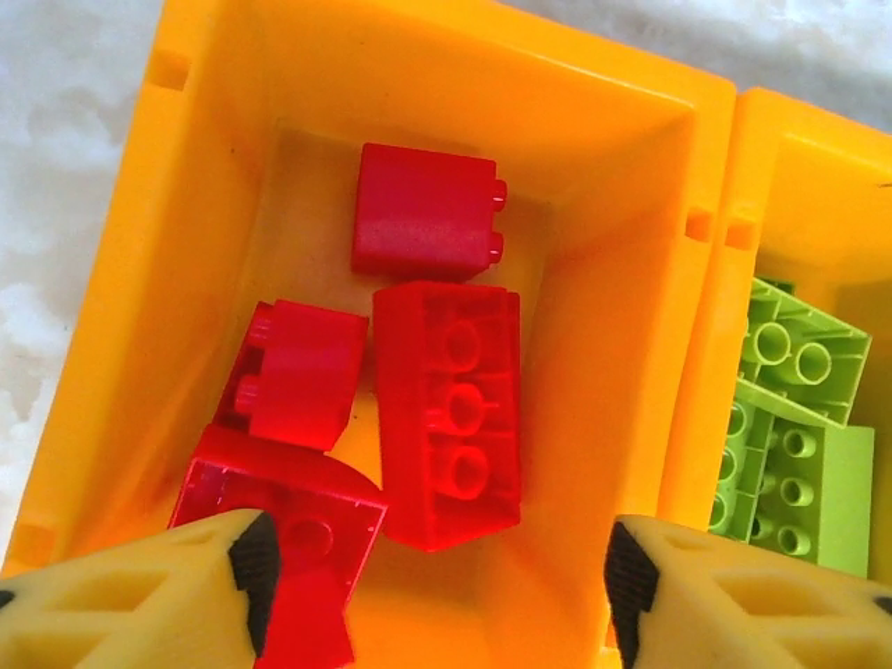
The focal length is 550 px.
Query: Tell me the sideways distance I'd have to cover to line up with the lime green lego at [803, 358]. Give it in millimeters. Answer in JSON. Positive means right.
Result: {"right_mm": 117}
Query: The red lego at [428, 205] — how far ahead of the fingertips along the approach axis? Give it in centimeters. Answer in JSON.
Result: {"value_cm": 9}
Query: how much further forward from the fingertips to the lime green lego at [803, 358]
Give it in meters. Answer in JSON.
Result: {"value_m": 0.09}
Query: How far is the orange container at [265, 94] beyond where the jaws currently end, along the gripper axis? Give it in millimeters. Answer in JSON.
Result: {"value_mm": 97}
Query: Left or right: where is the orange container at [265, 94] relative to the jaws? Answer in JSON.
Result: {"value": "left"}
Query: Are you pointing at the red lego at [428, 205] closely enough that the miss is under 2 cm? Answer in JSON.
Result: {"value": false}
